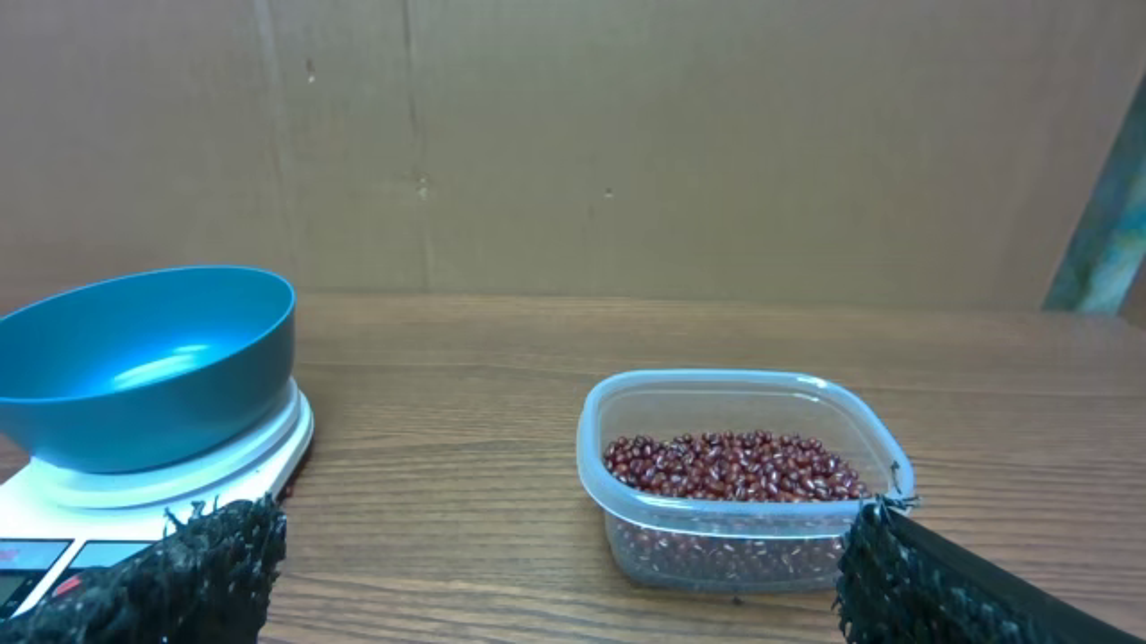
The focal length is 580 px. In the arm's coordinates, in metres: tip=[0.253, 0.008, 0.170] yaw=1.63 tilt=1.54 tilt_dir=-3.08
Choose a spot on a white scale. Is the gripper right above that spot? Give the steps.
White scale: at (81, 519)
Spot straight below the gripper: below the image
Offset right in the image: about -0.259 m
Offset up in the image: about 0.155 m
Image right, in the arm's axes = (cos(yaw), sin(yaw)) = (cos(1.63), sin(1.63)) = (-0.059, 0.998)
Image up, in the arm's axes = (-sin(yaw), cos(yaw)) = (-0.998, -0.059)
Move = offset right * image right + offset up * image up = -0.259 * (-0.059, 0.998) + 0.155 * (-0.998, -0.059) = (-0.139, -0.268) m
Goal = tip + move = (0.253, 0.008) + (-0.139, -0.268) = (0.114, -0.260) m
Length of the move = sqrt((-0.139)^2 + (-0.268)^2) = 0.302 m
Lined up (within 0.02 m)? 0.302 >= 0.02, so no
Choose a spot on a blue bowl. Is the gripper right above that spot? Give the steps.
Blue bowl: at (149, 356)
Spot straight below the gripper: below the image
Offset right in the image: about -0.295 m
Offset up in the image: about 0.277 m
Image right, in the arm's axes = (cos(yaw), sin(yaw)) = (cos(1.63), sin(1.63)) = (-0.059, 0.998)
Image up, in the arm's axes = (-sin(yaw), cos(yaw)) = (-0.998, -0.059)
Move = offset right * image right + offset up * image up = -0.295 * (-0.059, 0.998) + 0.277 * (-0.998, -0.059) = (-0.259, -0.311) m
Goal = tip + move = (0.253, 0.008) + (-0.259, -0.311) = (-0.006, -0.303) m
Length of the move = sqrt((-0.259)^2 + (-0.311)^2) = 0.405 m
Lined up (within 0.02 m)? 0.405 >= 0.02, so no
